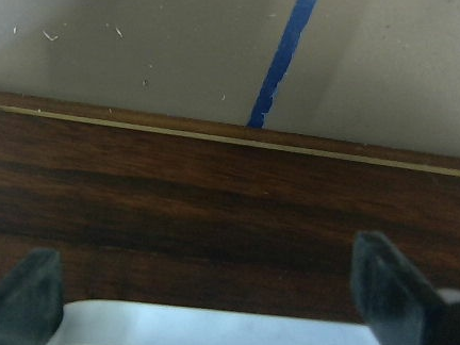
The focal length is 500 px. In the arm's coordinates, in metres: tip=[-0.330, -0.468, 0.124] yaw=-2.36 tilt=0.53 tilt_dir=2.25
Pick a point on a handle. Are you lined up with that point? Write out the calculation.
Handle: at (212, 341)
Going straight down, the gripper lands at: (208, 22)
Error right in the picture ≈ 0.004 m
Error up in the picture ≈ -0.008 m
Picture right, in the arm's axes = (cos(yaw), sin(yaw)) = (cos(-2.36), sin(-2.36)) = (-0.710, -0.704)
Picture up, in the arm's axes = (-sin(yaw), cos(yaw)) = (0.704, -0.710)
Move = error right × picture right + error up × picture up = 0.004 × (-0.710, -0.704) + (-0.008) × (0.704, -0.710) = (-0.008, 0.003) m
Target = tip + move = (-0.330, -0.468) + (-0.008, 0.003) = (-0.338, -0.465) m
Distance to move = √((-0.008)² + 0.003²) = 0.009 m
Lined up (within 0.02 m)? 0.009 < 0.02, so yes
